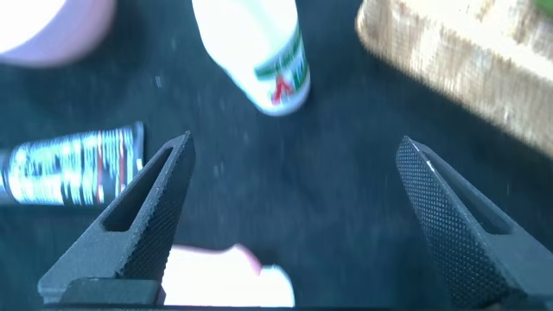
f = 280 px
> Can you tell how far the spot at pixel (54, 111) is from the camera?
approx. 0.276 m
> how far away is the spot at pixel (540, 180) from the spot at pixel (390, 125)
approx. 0.101 m
> Need to know if the spot at pixel (174, 87) is further from the camera than the upright white bottle near (260, 52).
yep
> Is the spot at pixel (219, 151) at a shallower depth than the spot at pixel (163, 202)?
nope
> Taking depth into account, what's the distance between the spot at pixel (513, 214) and the upright white bottle near (260, 52)?
approx. 0.194 m
